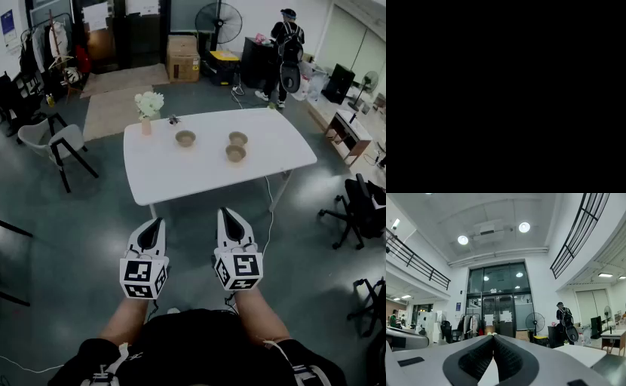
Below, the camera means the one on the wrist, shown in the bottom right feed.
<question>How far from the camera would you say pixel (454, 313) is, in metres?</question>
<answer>Pixel (454, 313) sits about 4.22 metres away.</answer>
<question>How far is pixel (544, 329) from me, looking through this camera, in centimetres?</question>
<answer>About 368 centimetres.</answer>
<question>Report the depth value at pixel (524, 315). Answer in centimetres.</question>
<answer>Roughly 439 centimetres.</answer>
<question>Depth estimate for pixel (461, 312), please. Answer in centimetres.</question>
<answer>Close to 423 centimetres.</answer>
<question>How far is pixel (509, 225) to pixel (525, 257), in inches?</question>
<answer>94 inches</answer>
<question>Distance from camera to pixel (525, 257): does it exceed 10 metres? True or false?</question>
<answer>false</answer>
